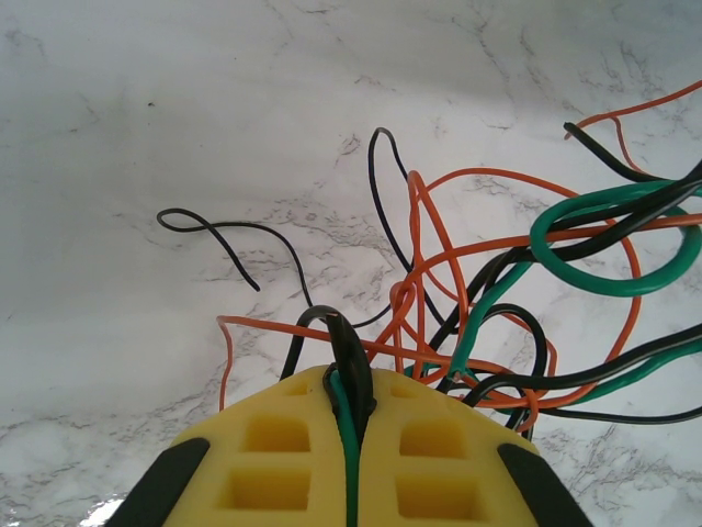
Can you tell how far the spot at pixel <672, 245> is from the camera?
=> 33.2 centimeters
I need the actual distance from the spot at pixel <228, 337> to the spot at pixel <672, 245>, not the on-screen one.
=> 34.2 centimeters
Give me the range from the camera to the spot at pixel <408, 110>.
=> 23.9 centimeters
